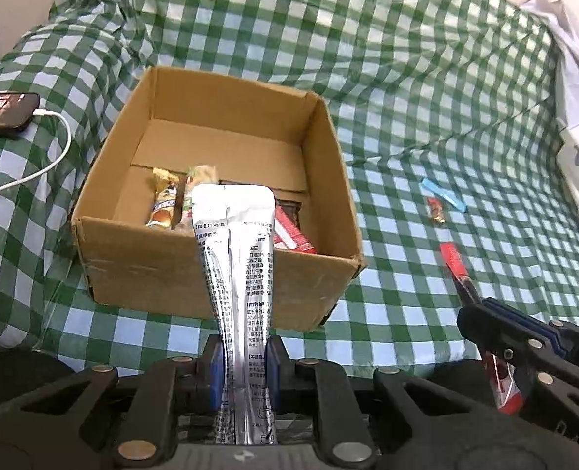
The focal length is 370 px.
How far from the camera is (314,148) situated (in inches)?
21.68

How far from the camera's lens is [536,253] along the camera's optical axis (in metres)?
0.67

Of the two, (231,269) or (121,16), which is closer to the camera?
(231,269)

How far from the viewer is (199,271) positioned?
1.086 feet

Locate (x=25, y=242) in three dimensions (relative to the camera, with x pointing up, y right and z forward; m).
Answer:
(-0.005, -0.261, 0.296)

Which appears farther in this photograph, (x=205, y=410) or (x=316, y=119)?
(x=316, y=119)

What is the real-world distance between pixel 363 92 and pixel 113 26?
506mm

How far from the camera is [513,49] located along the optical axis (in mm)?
739

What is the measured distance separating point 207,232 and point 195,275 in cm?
20.1

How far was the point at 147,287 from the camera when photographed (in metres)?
0.34

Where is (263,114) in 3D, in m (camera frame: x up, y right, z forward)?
(0.197, -0.040, 0.572)

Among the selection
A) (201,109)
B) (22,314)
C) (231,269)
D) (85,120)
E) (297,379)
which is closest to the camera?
(297,379)

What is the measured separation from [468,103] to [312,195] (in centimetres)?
54.8

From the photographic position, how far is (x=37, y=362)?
0.29 meters

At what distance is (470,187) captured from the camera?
75.0 cm

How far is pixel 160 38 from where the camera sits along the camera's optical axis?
0.63 metres

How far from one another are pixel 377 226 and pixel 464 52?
1.676 feet

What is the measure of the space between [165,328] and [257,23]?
1.985 ft

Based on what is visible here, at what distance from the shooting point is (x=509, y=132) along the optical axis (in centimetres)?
84.5

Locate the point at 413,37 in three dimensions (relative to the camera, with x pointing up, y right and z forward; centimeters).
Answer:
(43.7, 28.4, 69.3)

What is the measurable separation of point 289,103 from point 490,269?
0.45 meters

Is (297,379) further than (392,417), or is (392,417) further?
(297,379)

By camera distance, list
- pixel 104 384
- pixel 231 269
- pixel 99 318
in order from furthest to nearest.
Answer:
pixel 99 318
pixel 231 269
pixel 104 384
